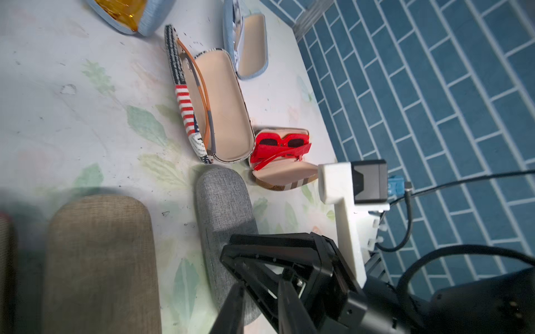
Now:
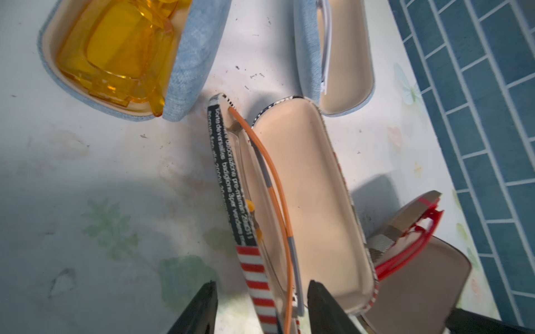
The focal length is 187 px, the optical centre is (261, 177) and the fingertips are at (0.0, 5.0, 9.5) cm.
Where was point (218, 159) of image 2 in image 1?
[170, 56]
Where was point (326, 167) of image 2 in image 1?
[234, 89]
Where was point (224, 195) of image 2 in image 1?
[172, 69]
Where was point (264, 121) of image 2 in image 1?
[199, 61]
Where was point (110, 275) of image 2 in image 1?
[96, 98]
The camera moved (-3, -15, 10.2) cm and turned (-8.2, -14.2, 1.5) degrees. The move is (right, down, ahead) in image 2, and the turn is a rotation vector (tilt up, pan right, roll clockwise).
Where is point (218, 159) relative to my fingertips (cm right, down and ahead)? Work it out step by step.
Match in image 1: (170, 56)
Lens distortion: small, but non-square pixels can throw off triangulation
Estimated depth ≈ 10.8 cm
Right of the camera = (x − centre x) × depth / focal length = (218 − 261) × 10.8 / 187 = -2.5 cm
Down from the camera = (y − centre y) × depth / focal length = (159 − 177) × 10.8 / 187 = -1.0 cm
From the fingertips = (right, down, depth) − fingertips = (-2.5, -1.0, 10.8) − (0.0, 5.0, 9.5) = (-2.5, -6.0, 1.3) cm
Between the fingers? no
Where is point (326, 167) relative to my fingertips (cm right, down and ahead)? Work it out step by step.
Match in image 1: (234, 89)
Lens distortion: small, but non-square pixels can throw off triangulation
Estimated depth ≈ 13.9 cm
Right of the camera = (x − centre x) × depth / focal length = (326 − 261) × 13.9 / 187 = 4.8 cm
Down from the camera = (y − centre y) × depth / focal length = (167 − 177) × 13.9 / 187 = -0.7 cm
From the fingertips = (right, down, depth) − fingertips = (4.8, -0.7, 13.9) − (0.0, 5.0, 9.5) = (4.8, -5.7, 4.4) cm
Between the fingers? no
